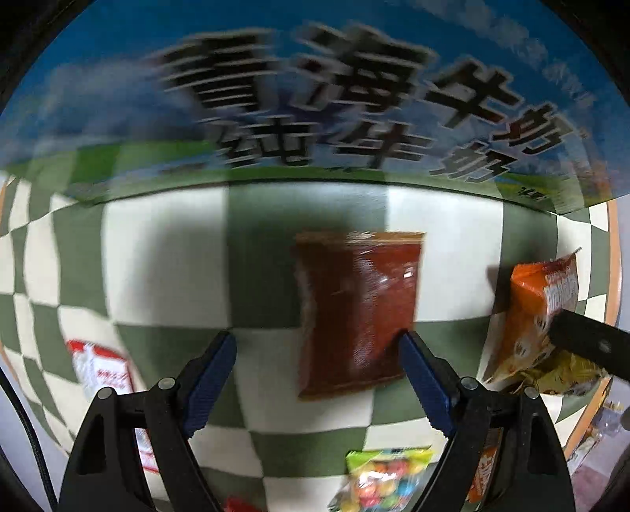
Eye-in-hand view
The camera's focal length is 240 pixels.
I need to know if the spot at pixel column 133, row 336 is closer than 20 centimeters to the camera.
yes
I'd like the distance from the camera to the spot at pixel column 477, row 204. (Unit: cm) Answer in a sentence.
The spot at pixel column 477, row 204 sits 10.2 centimeters from the camera.
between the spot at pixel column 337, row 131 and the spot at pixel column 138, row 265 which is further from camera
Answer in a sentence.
Comparing the spot at pixel column 337, row 131 with the spot at pixel column 138, row 265, the object at greater depth is the spot at pixel column 138, row 265.
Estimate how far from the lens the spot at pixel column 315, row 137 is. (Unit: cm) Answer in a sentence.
The depth of the spot at pixel column 315, row 137 is 6.4 centimeters.
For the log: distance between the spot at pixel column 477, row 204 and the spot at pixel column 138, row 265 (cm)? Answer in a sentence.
As the crow flies, the spot at pixel column 477, row 204 to the spot at pixel column 138, row 265 is 17.6 centimeters.
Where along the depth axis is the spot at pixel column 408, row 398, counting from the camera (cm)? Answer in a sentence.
The spot at pixel column 408, row 398 lies at roughly 11.4 centimeters from the camera.
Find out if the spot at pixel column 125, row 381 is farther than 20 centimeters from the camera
no
